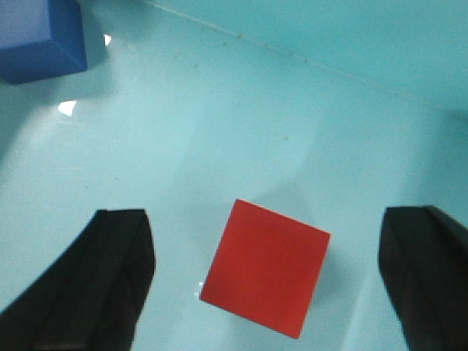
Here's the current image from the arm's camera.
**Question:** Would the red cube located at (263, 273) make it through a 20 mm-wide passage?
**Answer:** no

